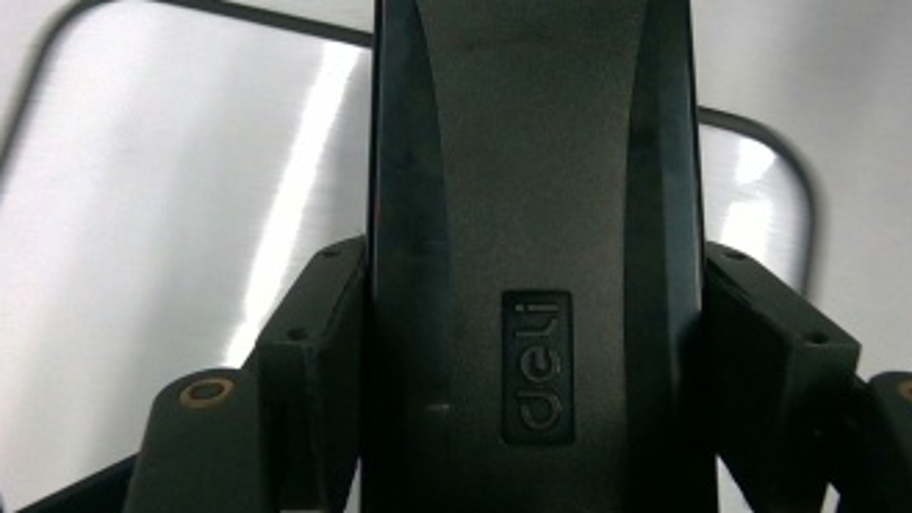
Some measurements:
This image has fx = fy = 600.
How long does the small dark badge near 536,309 measure from end to end? Reply in plain English. The length of the small dark badge near 536,309 is about 19 millimetres.
